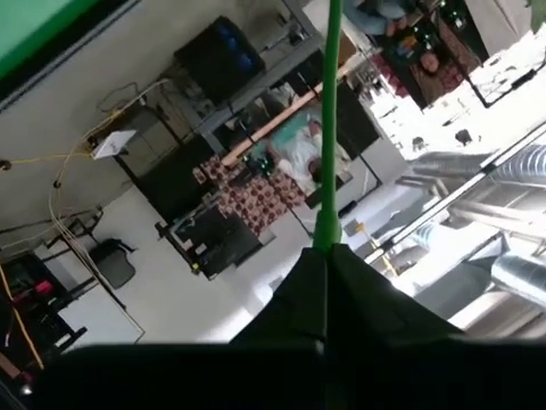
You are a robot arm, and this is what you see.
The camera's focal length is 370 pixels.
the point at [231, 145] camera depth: 2875 mm.
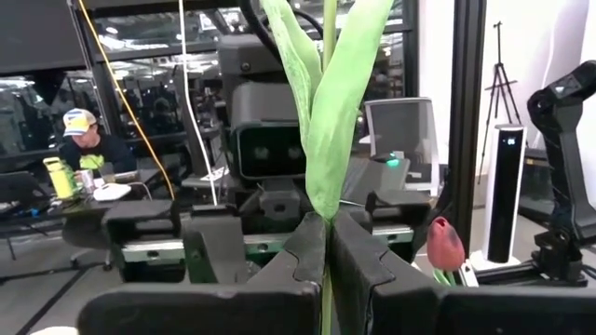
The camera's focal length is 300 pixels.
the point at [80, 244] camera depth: 2310 mm.
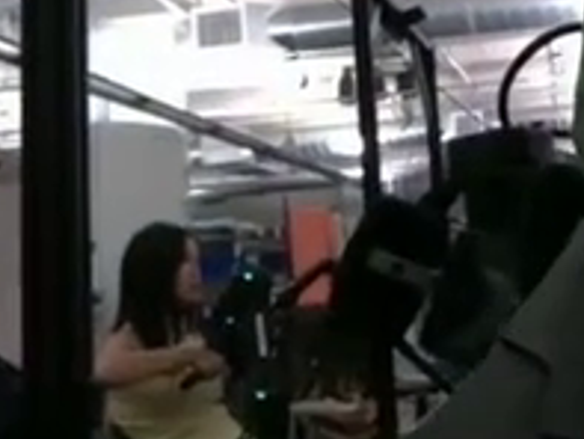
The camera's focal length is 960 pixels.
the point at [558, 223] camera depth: 519 mm.
